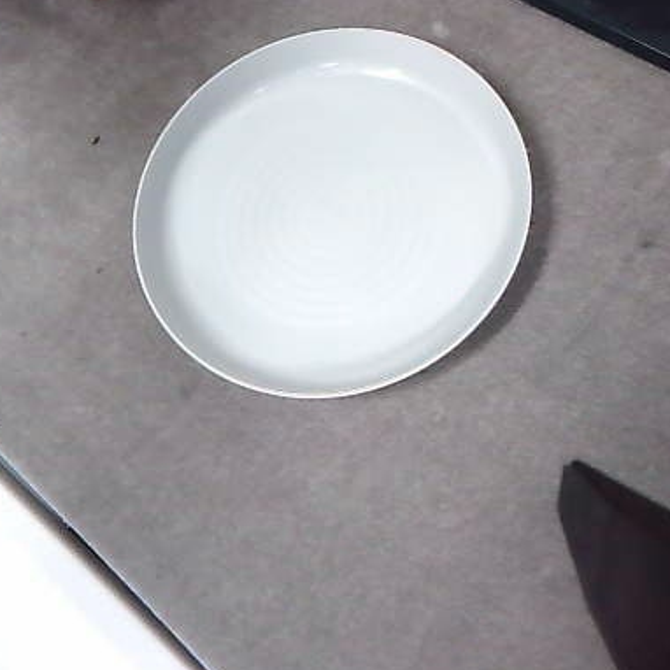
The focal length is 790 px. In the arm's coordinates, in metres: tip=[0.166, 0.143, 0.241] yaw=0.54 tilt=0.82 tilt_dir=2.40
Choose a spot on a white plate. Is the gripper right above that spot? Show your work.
White plate: at (334, 206)
Going straight down, the gripper lands at: (427, 581)
Error right in the image ~ -0.030 m
Error up in the image ~ 0.167 m
Image right, in the arm's axes = (cos(yaw), sin(yaw)) = (cos(0.54), sin(0.54)) = (0.858, 0.514)
Image up, in the arm's axes = (-sin(yaw), cos(yaw)) = (-0.514, 0.858)
Move = error right * image right + error up * image up = -0.030 * (0.858, 0.514) + 0.167 * (-0.514, 0.858) = (-0.112, 0.128) m
Goal = tip + move = (0.166, 0.143) + (-0.112, 0.128) = (0.054, 0.271) m
Length of the move = sqrt((-0.112)**2 + 0.128**2) = 0.170 m
Lined up (within 0.02 m)? 0.170 >= 0.02, so no
